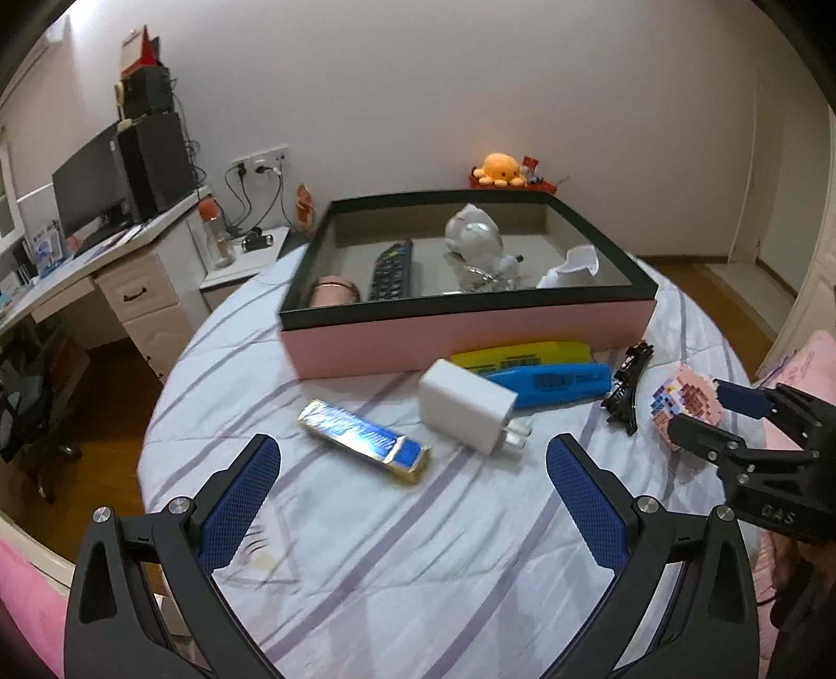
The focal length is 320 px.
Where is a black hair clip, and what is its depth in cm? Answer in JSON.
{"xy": [625, 387], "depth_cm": 18.0}
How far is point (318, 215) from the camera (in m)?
1.23
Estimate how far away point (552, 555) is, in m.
0.12
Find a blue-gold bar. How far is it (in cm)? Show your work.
Position in the image: (366, 442)
Endpoints: (356, 453), (370, 422)
Apparent span = √((370 − 356)² + (453 − 422)²) = 34 px
Actual span ≈ 1.9 cm
Depth = focal length × actual span / apparent span = 320 × 1.9 / 34 = 17.9 cm
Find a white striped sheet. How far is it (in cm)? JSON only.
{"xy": [418, 549], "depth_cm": 13.1}
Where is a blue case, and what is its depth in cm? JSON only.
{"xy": [554, 384], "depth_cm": 18.8}
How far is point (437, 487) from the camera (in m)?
0.16
